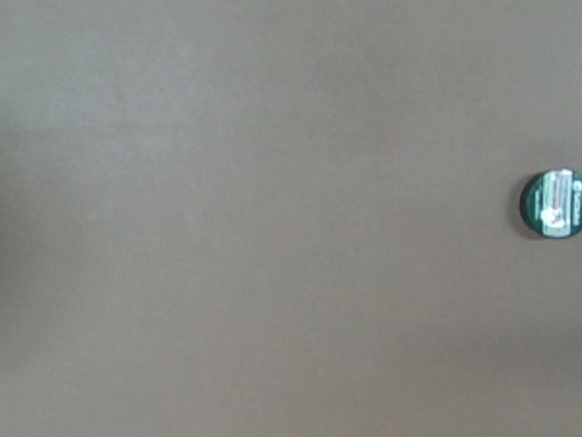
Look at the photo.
[request] What distance is the surface at [445, 379] from the camera at? Use a full sentence.
[reply] The surface at [445, 379] lies at roughly 605 mm from the camera.
[request] is the surface at [460, 319] closer than 340 mm to the camera
Yes or no?
[reply] no
[request] Now find how far the surface at [150, 206] is from the surface at [264, 92]. Use a full sentence.
[reply] The distance separating the surface at [264, 92] and the surface at [150, 206] is roughly 128 mm.
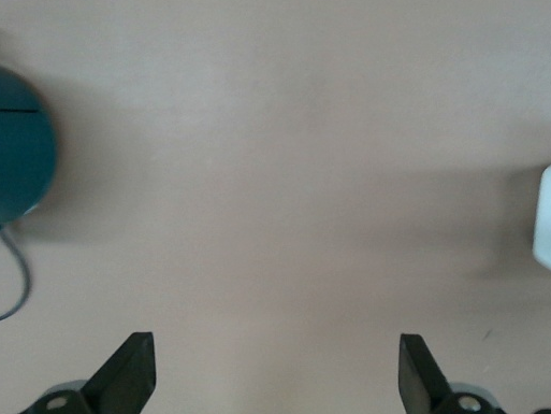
[request] What distance is the surface at [323, 53] from the camera at? Use a full sentence.
[reply] The surface at [323, 53] lies at roughly 563 mm from the camera.
[request] is the surface at [238, 319] closer than 500 mm to the camera
Yes or no?
[reply] no
[request] Now find how far the surface at [262, 213] is from the surface at [452, 127]. Use a full sentence.
[reply] The distance separating the surface at [452, 127] and the surface at [262, 213] is roughly 296 mm.
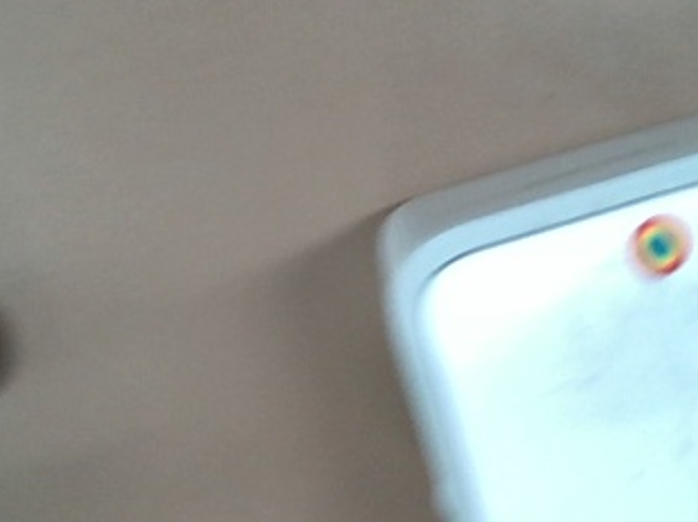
[request] What distance is the surface at [248, 316] from the camera at? Use a full sentence.
[reply] The surface at [248, 316] lies at roughly 352 mm from the camera.
[request] is the surface at [88, 417] closer than 520 mm to the camera
Yes or no?
[reply] yes
[request] Now find how far the surface at [248, 316] is from the surface at [88, 417]. Use a full sentence.
[reply] The distance separating the surface at [88, 417] and the surface at [248, 316] is roughly 79 mm.
